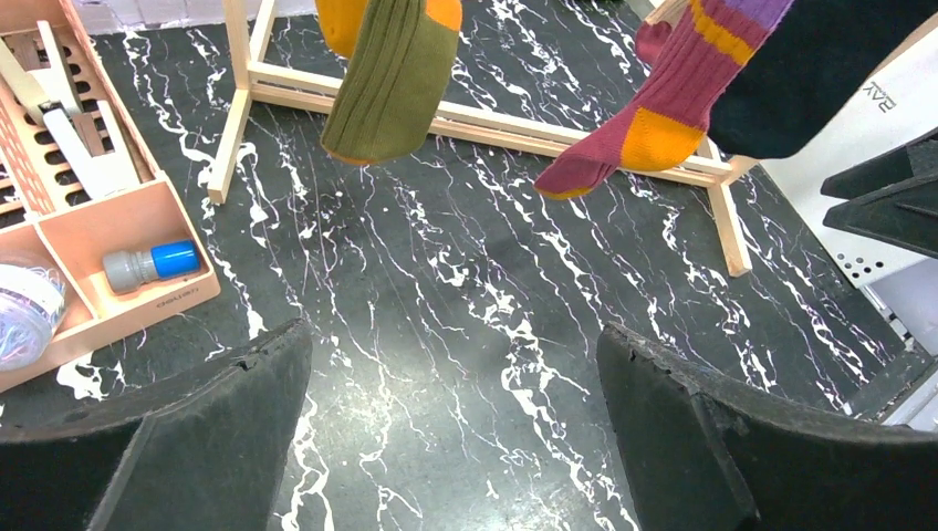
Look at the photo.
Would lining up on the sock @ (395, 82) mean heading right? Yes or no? No
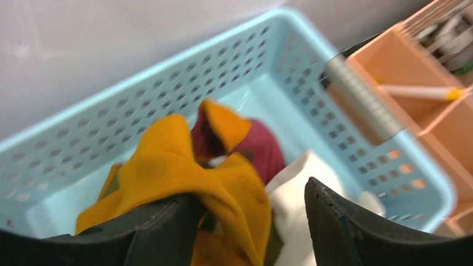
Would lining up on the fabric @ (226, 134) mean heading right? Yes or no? No
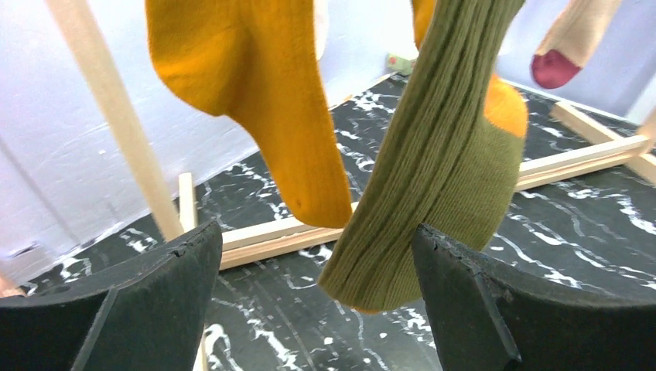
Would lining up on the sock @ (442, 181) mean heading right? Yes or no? Yes
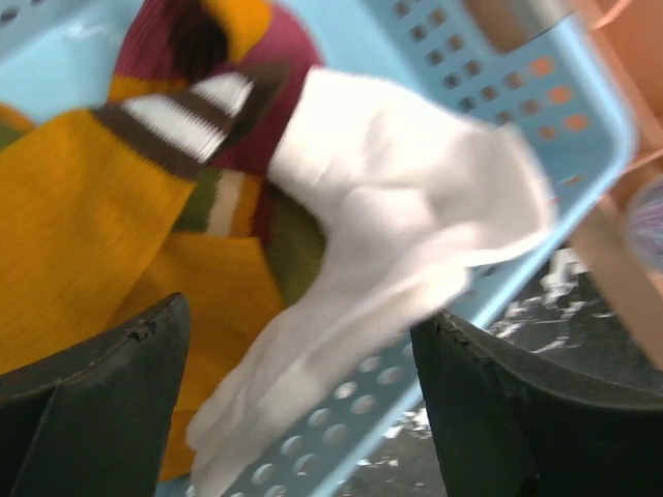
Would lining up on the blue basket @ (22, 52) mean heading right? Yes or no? No
